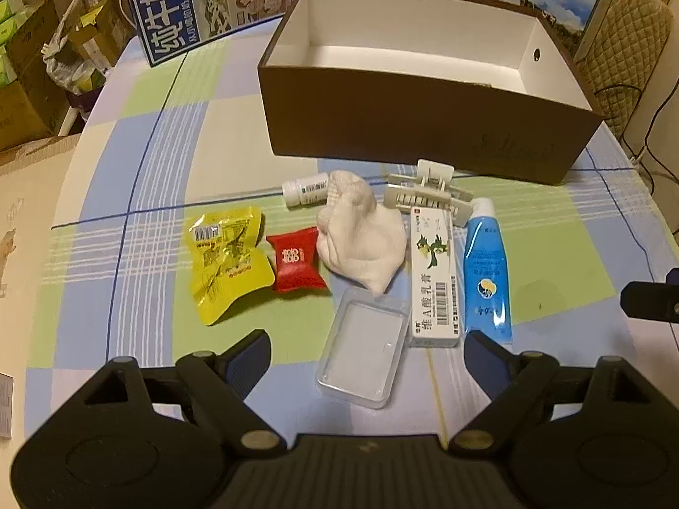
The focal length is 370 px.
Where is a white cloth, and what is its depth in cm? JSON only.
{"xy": [362, 238], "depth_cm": 30.8}
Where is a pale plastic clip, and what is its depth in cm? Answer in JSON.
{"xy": [430, 189], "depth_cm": 32.9}
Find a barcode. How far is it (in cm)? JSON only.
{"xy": [441, 298], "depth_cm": 29.2}
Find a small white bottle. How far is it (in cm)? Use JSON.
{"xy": [305, 191], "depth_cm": 34.7}
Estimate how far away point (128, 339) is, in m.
0.28
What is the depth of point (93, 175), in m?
0.36
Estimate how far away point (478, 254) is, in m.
0.33
